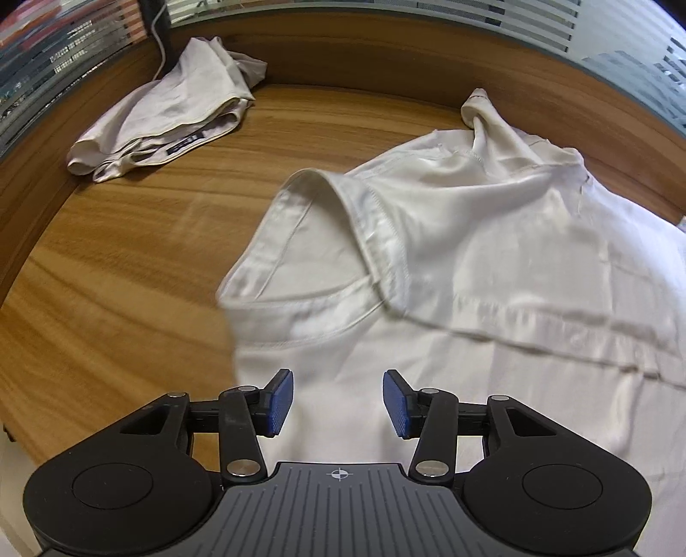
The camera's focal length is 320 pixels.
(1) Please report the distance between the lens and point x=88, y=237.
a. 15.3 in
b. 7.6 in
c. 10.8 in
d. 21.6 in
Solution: c.
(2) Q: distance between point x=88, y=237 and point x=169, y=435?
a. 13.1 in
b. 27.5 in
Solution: a.
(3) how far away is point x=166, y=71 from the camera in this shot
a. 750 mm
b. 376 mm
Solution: b.
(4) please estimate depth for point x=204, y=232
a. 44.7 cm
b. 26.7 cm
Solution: b.
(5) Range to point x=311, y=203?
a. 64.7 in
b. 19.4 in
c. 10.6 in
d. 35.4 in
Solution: c.
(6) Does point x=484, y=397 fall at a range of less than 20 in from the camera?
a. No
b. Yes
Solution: b.
